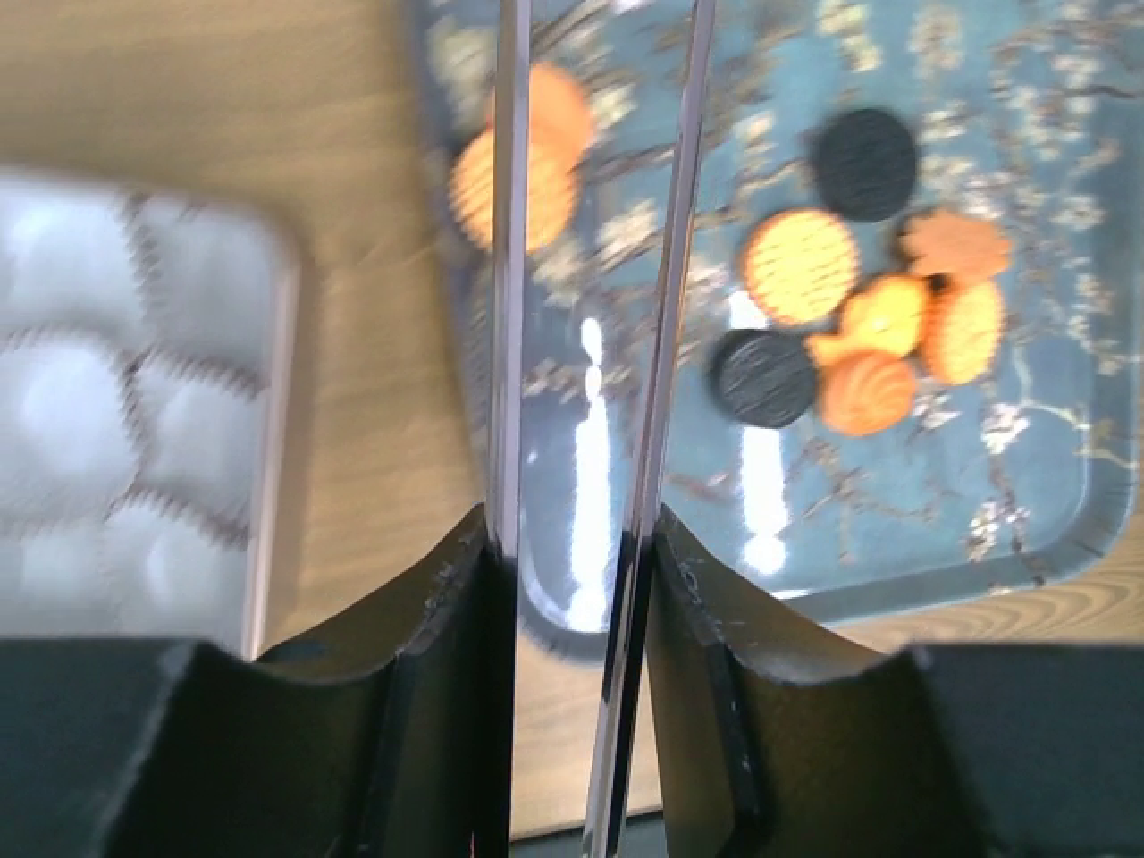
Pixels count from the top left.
Based on the image, is the black cookie at column 864, row 159 more than 1 inch across?
yes
with the round orange cookie at column 799, row 258 as reference, is the blue blossom-patterned tray at column 1003, row 487 up or down in the image
down
Where is the black cookie at column 864, row 159 vertically in the frame compared to the blue blossom-patterned tray at column 1003, row 487, up or down?
up
Is the round orange cookie at column 799, row 258 too wide for the jaws at an opening of 0.9 inches?
yes
which direction does the round orange cookie at column 799, row 258 need to be dragged to reach the blue blossom-patterned tray at column 1003, row 487, right or left?
right
Move the black cookie at column 864, row 159, not the camera: which way, horizontally, gets it centred in the image?
left
